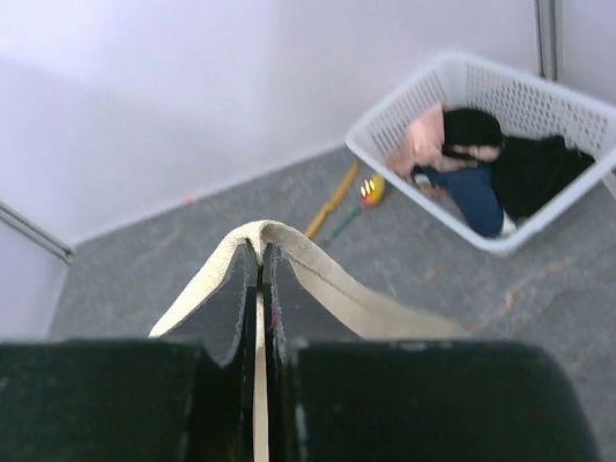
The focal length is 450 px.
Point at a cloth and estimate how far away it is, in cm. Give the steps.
Location: (532, 170)
Opposite edges: (497, 195), (563, 138)
Size in pixels = sqrt((563 - 497)^2 + (195 - 138)^2) = 87 px
True size: about 13.1 cm
Distance from the camera = focal length * true size / size in pixels = 450 * 13.1 / 87 = 67.8 cm
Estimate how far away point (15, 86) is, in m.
0.845
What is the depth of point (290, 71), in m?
0.831
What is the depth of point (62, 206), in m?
1.103
